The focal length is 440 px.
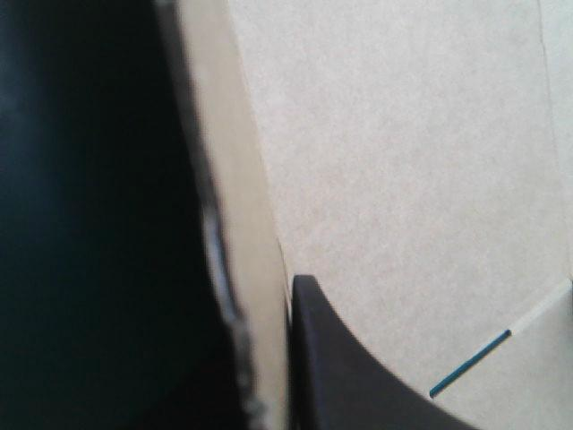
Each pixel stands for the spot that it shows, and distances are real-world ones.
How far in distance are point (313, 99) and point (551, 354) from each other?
0.208m

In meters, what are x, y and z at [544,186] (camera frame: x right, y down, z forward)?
(0.137, -0.003, 0.235)

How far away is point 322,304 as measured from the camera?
0.325 ft

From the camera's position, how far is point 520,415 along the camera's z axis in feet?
0.779

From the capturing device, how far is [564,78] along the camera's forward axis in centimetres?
23.6

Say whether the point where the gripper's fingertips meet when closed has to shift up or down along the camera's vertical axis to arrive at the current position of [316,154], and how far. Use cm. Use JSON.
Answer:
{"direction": "up", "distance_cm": 4.5}

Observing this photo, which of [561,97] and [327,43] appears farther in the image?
[561,97]

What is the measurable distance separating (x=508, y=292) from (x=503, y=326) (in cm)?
1.7

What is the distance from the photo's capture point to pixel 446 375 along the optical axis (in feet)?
0.671

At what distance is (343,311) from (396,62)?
3.87 inches

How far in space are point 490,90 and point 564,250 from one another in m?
0.109

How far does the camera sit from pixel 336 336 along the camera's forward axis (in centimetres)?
8.6

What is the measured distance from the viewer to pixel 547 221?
0.238 meters

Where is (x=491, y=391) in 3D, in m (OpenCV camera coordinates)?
(0.104, 0.099, 0.223)

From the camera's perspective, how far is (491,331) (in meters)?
0.220

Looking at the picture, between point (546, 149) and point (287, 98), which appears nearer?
point (287, 98)

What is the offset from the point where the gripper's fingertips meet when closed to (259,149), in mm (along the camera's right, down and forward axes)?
(-10, -46, 28)

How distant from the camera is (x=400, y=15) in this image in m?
0.173

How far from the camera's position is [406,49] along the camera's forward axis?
17.5 cm

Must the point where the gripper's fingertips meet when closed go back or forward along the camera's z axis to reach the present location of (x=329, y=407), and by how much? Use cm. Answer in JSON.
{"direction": "back", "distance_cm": 5.7}

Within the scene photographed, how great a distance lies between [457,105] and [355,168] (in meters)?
0.061

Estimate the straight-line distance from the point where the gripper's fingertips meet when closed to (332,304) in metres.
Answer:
0.052

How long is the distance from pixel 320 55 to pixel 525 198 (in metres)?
0.140

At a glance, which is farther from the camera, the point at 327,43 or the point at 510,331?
the point at 510,331

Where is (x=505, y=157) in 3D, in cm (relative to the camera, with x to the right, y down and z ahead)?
(10.7, -1.7, 21.5)
